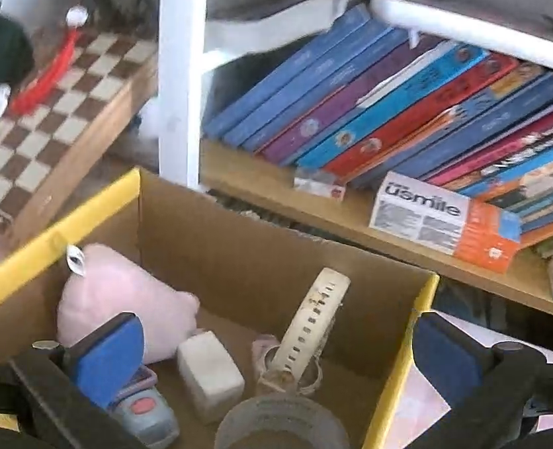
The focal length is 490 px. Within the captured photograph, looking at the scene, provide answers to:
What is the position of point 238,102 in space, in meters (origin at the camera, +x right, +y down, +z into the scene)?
(-0.042, -0.134, 0.535)

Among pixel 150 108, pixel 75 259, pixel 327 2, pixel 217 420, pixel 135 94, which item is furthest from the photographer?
pixel 150 108

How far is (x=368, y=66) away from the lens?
17.97 inches

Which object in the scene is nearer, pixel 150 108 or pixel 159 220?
pixel 159 220

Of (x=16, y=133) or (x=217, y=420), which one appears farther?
(x=16, y=133)

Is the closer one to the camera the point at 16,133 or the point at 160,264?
the point at 160,264

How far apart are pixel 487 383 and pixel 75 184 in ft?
1.506

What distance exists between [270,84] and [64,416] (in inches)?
18.87

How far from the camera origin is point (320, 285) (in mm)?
310

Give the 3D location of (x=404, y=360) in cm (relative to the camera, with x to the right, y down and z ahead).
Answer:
(6.8, 7.3, 25.0)

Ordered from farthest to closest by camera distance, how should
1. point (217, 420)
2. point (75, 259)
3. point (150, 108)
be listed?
point (150, 108) > point (217, 420) > point (75, 259)

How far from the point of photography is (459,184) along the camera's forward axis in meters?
0.466

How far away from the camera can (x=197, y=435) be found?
31.4cm

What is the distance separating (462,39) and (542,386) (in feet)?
0.943

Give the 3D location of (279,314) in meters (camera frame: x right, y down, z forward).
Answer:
(0.002, 0.069, 0.378)

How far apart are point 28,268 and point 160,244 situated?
0.130m

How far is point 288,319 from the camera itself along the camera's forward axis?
1.234ft

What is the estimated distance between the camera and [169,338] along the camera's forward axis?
1.057 feet

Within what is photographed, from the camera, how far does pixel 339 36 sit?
45.5 cm

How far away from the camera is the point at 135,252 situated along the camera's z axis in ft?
1.327

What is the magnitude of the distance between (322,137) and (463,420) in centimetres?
45.9

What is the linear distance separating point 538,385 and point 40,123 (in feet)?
1.653

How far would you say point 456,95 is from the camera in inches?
16.90
